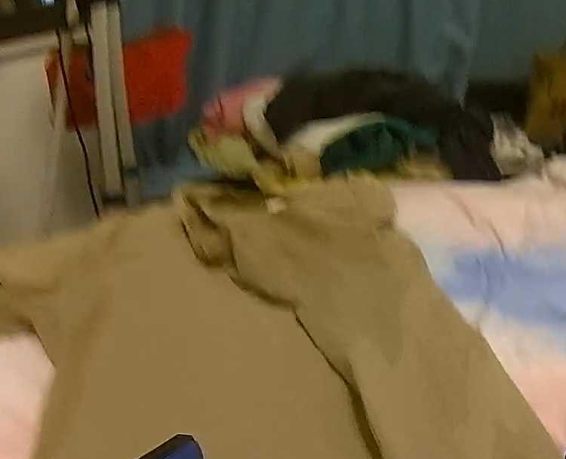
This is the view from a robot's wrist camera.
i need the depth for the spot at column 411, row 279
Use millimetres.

Roughly 536 mm.

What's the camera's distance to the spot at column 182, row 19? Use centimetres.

Roughly 150.8 cm.

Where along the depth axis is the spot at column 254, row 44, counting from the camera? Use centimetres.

Roughly 161.1 cm.

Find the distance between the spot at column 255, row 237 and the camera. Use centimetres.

Roughly 59.4 cm.

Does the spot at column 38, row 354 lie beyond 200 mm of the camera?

Yes.

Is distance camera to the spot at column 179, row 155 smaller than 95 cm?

No.

